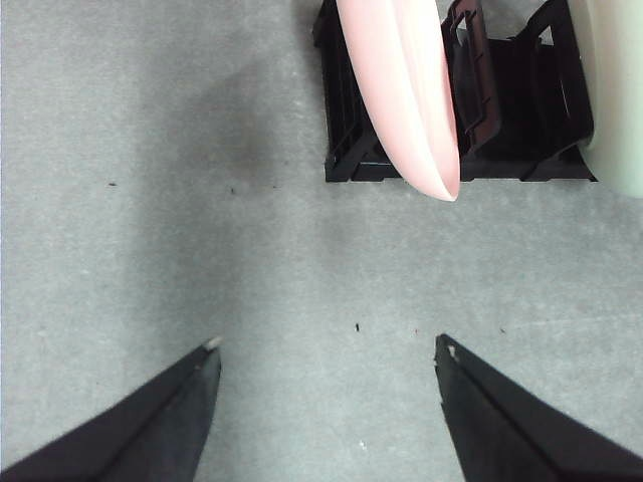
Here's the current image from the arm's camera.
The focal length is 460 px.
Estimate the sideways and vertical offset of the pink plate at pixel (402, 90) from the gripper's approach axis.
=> 3.0 centimeters to the right / 6.3 centimeters up.
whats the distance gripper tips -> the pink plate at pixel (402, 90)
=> 11.8 centimeters.
